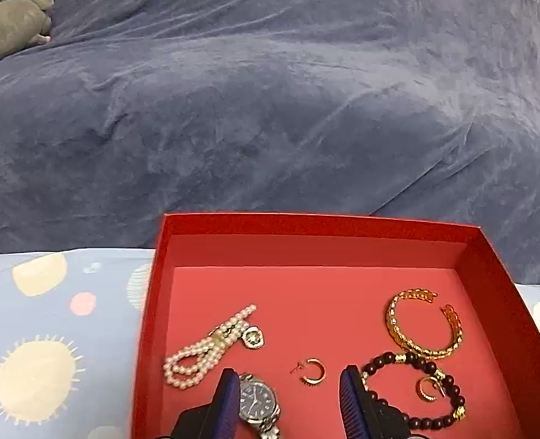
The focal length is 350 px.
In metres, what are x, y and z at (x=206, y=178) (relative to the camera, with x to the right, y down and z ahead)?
(-0.118, -0.079, 0.659)

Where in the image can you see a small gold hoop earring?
(311, 371)

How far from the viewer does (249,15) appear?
0.838 meters

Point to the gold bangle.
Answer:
(425, 322)

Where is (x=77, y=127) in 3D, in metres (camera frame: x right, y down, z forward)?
(-0.363, -0.191, 0.596)

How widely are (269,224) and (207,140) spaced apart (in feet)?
1.417

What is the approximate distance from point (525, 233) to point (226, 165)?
2.326 ft

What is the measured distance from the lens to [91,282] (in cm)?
23.7

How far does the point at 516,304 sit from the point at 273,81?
54.4cm

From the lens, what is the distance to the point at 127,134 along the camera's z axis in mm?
614

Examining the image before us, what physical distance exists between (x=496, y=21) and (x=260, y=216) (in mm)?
1271

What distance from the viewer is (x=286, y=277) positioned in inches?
10.04

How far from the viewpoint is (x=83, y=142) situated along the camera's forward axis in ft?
2.006

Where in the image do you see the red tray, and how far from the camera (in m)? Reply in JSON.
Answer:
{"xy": [491, 262], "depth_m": 0.233}

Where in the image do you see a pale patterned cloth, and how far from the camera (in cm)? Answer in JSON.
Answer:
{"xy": [2, 365], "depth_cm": 17.4}

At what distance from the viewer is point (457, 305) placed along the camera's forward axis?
0.248 metres

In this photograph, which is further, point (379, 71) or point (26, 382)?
point (379, 71)

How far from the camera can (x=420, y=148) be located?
2.115 ft

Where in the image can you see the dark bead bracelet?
(416, 394)

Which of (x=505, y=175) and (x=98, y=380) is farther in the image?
(x=505, y=175)

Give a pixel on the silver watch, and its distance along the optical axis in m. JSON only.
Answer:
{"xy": [261, 411], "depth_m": 0.164}

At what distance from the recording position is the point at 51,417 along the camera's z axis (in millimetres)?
156
